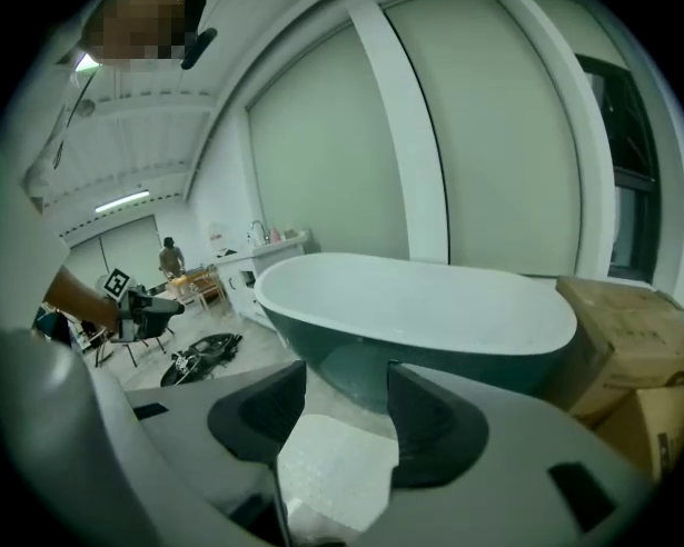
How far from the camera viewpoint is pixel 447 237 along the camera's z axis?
795 millimetres

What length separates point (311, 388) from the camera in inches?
33.91

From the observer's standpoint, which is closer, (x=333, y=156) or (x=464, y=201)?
(x=464, y=201)

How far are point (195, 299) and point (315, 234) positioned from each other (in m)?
2.663

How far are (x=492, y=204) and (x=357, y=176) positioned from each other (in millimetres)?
848

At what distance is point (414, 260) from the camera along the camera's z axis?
3.008ft

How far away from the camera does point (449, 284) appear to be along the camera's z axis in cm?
74.1

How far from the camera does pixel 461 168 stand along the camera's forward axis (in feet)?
2.307

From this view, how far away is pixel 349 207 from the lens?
1.188 meters

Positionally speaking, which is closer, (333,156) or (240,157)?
(333,156)

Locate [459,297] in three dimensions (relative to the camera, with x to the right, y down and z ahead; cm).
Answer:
(56.0, 11.2, 69.8)

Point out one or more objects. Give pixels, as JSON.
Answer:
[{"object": "mat", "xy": [336, 470]}]

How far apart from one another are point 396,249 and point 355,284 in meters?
0.373

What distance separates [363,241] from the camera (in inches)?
48.21

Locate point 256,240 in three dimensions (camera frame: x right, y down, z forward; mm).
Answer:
(-967, -372, 1773)

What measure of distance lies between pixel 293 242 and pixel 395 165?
90.7 cm

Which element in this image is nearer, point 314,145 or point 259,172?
point 314,145

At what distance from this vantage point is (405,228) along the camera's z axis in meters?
1.020
